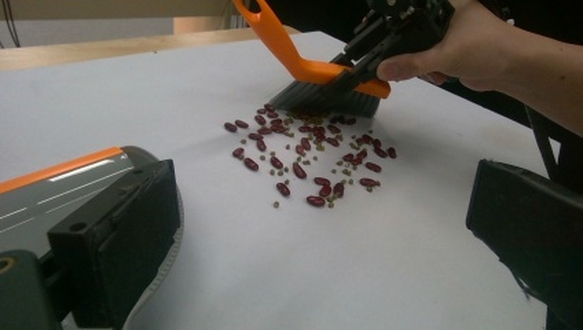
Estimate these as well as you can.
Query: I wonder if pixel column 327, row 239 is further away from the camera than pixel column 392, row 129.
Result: No
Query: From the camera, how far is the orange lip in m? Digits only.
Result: 0.217
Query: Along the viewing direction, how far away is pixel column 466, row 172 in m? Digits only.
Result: 0.348
